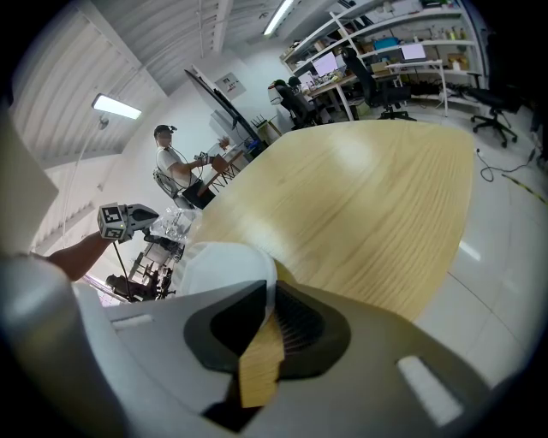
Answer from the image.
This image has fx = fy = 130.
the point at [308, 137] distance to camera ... 13.1 inches.
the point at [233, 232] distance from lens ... 9.9 inches.
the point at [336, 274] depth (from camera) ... 3.9 inches.
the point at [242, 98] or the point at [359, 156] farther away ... The point at [242, 98].
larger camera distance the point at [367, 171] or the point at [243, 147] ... The point at [243, 147].
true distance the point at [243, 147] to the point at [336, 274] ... 88.2 inches.
